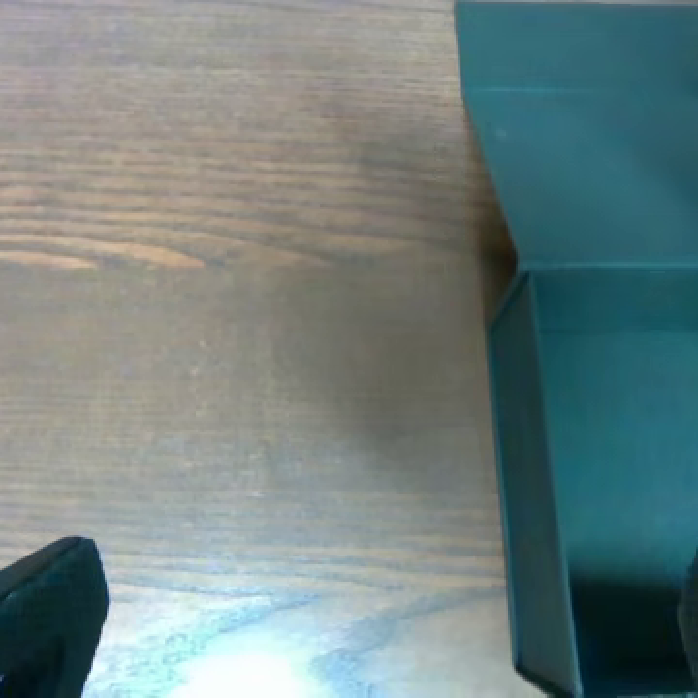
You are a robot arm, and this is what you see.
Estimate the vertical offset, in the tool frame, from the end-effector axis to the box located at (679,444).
down 5.0 in

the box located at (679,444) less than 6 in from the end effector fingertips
no

